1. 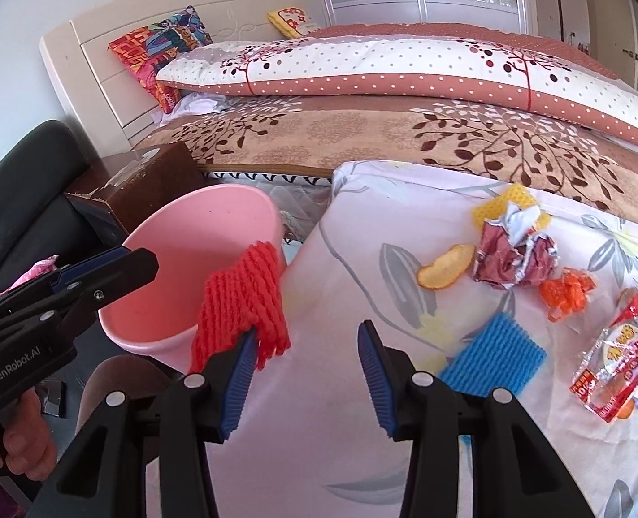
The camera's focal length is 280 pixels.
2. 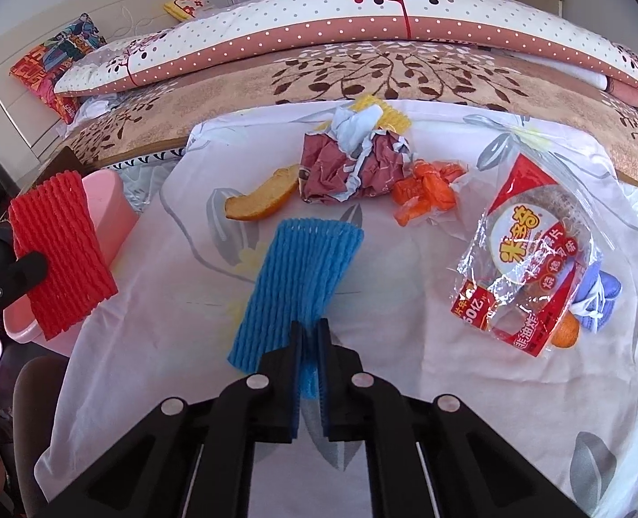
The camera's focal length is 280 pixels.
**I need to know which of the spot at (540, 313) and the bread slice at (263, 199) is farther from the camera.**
the bread slice at (263, 199)

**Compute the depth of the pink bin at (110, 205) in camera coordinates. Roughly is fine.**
19cm

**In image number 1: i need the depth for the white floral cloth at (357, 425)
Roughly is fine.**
15cm

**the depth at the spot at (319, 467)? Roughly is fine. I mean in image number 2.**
10cm

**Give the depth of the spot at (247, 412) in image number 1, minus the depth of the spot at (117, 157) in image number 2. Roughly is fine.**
-20cm

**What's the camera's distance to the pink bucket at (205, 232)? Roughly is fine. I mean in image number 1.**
36cm

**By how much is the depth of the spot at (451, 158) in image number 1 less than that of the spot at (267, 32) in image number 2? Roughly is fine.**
6cm

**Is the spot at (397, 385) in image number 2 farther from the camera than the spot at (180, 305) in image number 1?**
no

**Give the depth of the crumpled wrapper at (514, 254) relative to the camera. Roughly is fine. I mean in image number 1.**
18cm

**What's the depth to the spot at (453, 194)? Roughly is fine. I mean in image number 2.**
14cm

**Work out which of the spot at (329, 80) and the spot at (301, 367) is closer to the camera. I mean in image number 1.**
the spot at (301, 367)

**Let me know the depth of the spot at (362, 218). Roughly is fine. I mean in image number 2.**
18cm

